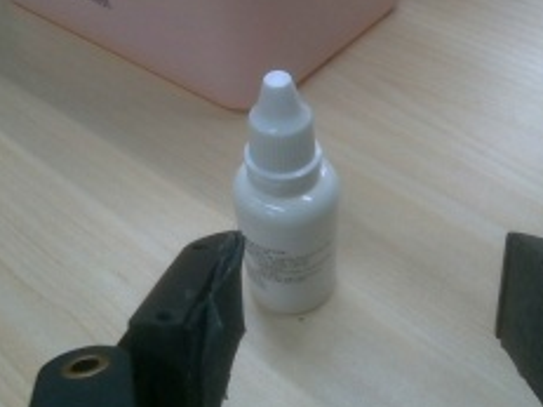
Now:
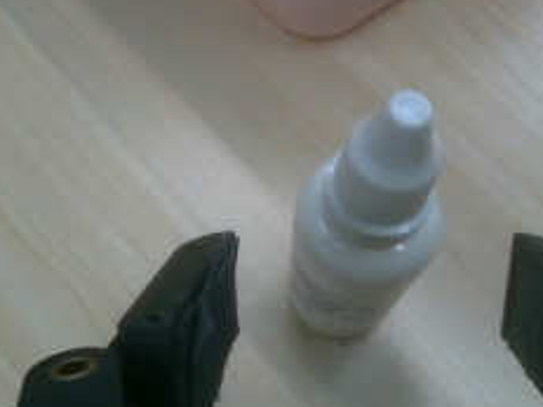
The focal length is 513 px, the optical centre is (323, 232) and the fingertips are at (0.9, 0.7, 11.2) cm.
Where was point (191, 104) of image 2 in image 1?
[156, 173]
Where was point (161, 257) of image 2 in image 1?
[148, 281]
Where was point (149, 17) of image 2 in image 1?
[116, 121]
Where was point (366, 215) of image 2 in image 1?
[276, 166]
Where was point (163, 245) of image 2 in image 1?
[146, 275]
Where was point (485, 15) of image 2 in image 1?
[377, 77]
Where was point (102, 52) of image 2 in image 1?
[82, 150]
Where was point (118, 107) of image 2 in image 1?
[101, 185]
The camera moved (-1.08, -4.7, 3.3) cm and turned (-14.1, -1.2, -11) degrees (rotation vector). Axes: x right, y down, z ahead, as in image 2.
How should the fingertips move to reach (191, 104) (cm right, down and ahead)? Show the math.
Same point in image 1: (156, 173)
Lens distortion: small
With the camera's turn undone = (156, 173) rotated by (14.1, 1.2, 11) degrees = (184, 7)
Parallax in y = 7 - 104 = -97 px
Pixels from centre = 7 - 232 = -225 px
Depth = (focal length * move down - pixels from centre * move ahead) / parallax = (513 * (-4.7) - (-225) * 3.3) / (-97) = (-2411.1 - (-742.5)) / (-97) = -1668.6 / (-97) = 17.2 cm
Right of the camera = (x - centre x) * depth / focal length = (191 - 323) * 17.2 / 513 = -4.4 cm
Down from the camera = (y - centre y) * depth / focal length = (104 - 232) * 17.2 / 513 = -4.3 cm
From the fingertips = (right, down, depth) - fingertips = (-4.4, -4.3, 17.2) - (0.9, 0.7, 11.2) = (-5.3, -5.0, 6.0) cm
If I closed now, would that point be between the fingertips? no
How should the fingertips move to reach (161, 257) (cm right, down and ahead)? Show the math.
Same point in image 1: (148, 281)
Lens distortion: small
With the camera's turn undone = (148, 281) rotated by (14.1, 1.2, 11) degrees = (163, 121)
Parallax in y = 121 - 257 = -136 px
Pixels from centre = 121 - 232 = -111 px
Depth = (focal length * move down - pixels from centre * move ahead) / parallax = (513 * (-4.7) - (-111) * 3.3) / (-136) = (-2411.1 - (-366.3)) / (-136) = -2044.8 / (-136) = 15.0 cm
Right of the camera = (x - centre x) * depth / focal length = (161 - 323) * 15.0 / 513 = -4.7 cm
Down from the camera = (y - centre y) * depth / focal length = (257 - 232) * 15.0 / 513 = 0.7 cm
From the fingertips = (right, down, depth) - fingertips = (-4.7, 0.7, 15.0) - (0.9, 0.7, 11.2) = (-5.6, 0.0, 3.8) cm
If I closed now, would that point be between the fingertips? no
